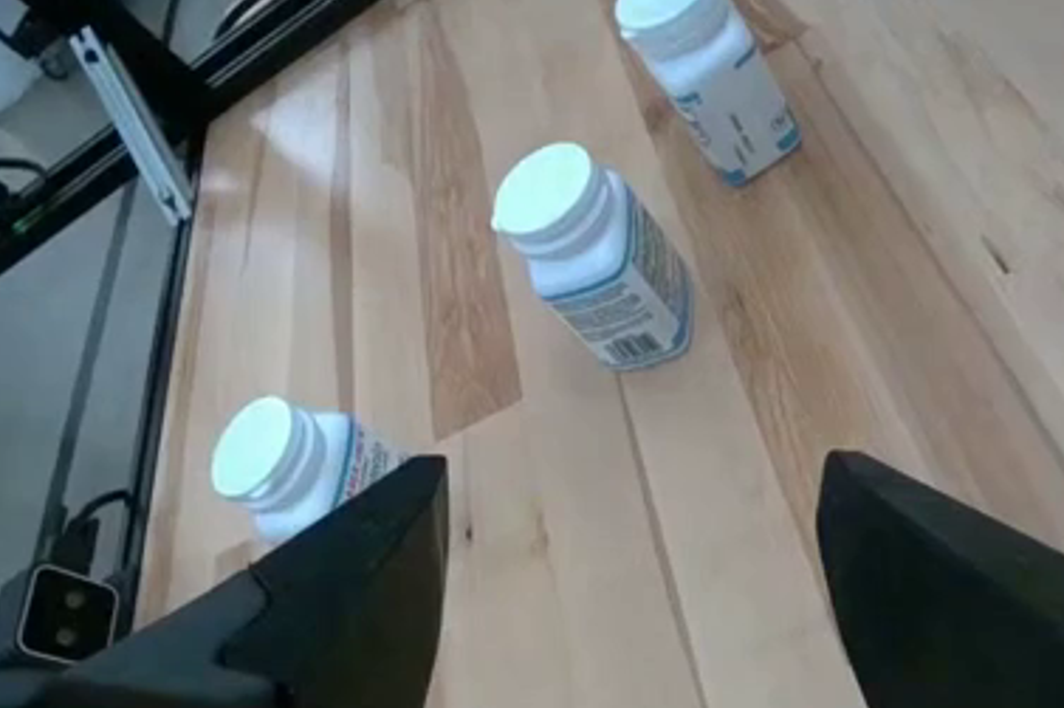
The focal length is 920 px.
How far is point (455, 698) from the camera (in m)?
0.328
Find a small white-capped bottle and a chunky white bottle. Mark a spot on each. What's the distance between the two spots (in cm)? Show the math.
Small white-capped bottle: at (300, 458), depth ≈ 32.6 cm
Chunky white bottle: at (684, 26), depth ≈ 33.0 cm
Gap across the image ≈ 20.7 cm
Depth gap = 33.0 - 32.6 = 0.4 cm
Total distance = sqrt(gap across the image^2 + depth gap^2) = sqrt(20.7^2 + 0.4^2) = 20.7 cm
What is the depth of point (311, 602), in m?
0.068
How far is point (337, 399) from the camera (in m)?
0.457
